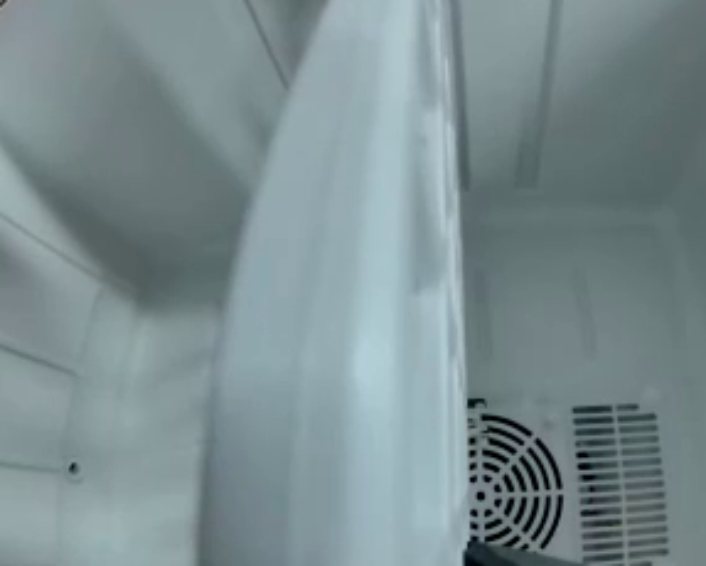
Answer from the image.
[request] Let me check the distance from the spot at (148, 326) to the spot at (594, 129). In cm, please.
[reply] 30.9
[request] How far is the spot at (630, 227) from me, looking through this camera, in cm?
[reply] 19.2
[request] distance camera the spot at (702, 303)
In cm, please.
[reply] 15.5
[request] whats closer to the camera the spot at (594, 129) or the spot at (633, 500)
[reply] spot at (633, 500)
